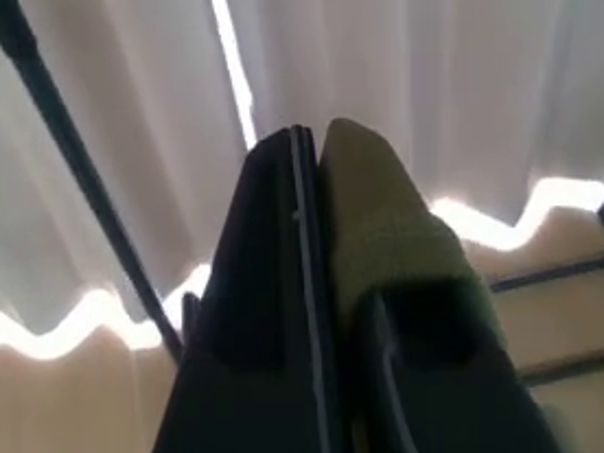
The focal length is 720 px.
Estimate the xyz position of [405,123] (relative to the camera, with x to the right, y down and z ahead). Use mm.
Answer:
(144, -145, 998)

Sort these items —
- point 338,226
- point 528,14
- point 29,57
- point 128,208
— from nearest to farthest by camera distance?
1. point 338,226
2. point 29,57
3. point 528,14
4. point 128,208

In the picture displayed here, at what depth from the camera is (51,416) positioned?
47.09 inches

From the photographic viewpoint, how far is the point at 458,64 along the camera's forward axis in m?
0.91

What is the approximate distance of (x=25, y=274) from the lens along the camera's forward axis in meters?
1.13

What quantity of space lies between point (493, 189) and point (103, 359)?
715 millimetres

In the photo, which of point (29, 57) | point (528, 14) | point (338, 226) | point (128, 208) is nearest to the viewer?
point (338, 226)

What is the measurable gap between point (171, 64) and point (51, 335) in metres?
0.65

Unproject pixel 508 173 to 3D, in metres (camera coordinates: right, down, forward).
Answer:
(0.317, -0.082, 1.112)

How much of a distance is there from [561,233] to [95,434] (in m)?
0.85

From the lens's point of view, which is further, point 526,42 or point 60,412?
point 60,412

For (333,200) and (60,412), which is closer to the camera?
(333,200)

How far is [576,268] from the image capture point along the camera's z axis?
1218mm

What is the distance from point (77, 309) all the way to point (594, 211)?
900 millimetres

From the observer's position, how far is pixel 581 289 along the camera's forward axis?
3.954 feet

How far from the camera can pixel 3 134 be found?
0.86 m

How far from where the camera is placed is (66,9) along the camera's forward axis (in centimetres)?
74.4

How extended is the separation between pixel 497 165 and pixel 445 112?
16.5 cm

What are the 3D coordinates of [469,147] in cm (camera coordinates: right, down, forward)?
(24.1, -11.5, 103.9)

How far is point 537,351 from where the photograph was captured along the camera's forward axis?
3.790 ft

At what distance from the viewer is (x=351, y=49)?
2.828ft

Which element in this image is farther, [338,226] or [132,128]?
[132,128]

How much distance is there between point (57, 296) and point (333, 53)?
655 millimetres
